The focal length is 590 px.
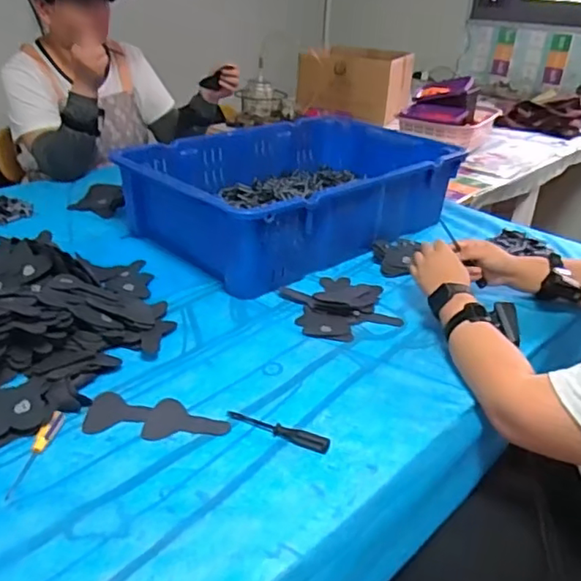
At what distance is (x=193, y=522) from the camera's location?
1.932 ft

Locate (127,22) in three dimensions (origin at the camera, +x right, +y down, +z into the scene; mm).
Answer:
(-557, -918, 2010)

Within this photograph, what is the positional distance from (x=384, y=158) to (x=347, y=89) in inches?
35.20

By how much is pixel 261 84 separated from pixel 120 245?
45.31 inches

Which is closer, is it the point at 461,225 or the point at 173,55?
the point at 461,225

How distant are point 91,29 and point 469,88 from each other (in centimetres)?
117.9

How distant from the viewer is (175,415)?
2.407 feet

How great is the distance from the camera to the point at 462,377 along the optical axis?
2.682 ft

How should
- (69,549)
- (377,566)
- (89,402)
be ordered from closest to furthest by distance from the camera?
1. (69,549)
2. (377,566)
3. (89,402)

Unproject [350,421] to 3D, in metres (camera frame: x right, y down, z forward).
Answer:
(0.075, 0.162, 0.728)

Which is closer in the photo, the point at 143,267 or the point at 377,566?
the point at 377,566

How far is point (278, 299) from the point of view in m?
0.999

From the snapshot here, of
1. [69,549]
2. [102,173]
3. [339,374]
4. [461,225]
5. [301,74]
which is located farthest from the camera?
[301,74]

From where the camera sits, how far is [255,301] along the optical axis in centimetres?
99.5

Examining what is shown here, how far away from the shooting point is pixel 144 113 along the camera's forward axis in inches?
71.96

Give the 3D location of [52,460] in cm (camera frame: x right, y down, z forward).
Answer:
(-27.0, 19.3, 66.5)

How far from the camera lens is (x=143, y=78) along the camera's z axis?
181.8cm

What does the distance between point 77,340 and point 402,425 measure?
0.469 m

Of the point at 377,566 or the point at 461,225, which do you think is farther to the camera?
the point at 461,225

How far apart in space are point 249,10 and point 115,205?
3.824ft

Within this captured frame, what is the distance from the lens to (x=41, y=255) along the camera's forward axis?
3.347 feet

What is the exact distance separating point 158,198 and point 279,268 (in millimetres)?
295

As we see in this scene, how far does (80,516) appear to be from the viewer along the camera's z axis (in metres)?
0.598
